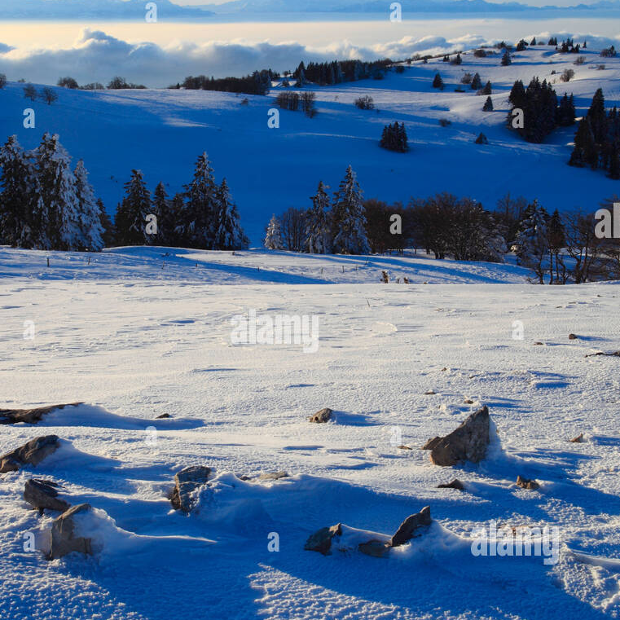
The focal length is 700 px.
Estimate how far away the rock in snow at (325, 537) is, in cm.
328.5
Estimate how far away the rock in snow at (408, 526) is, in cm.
329.3
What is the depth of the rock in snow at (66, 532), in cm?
302.9
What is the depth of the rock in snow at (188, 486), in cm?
364.8
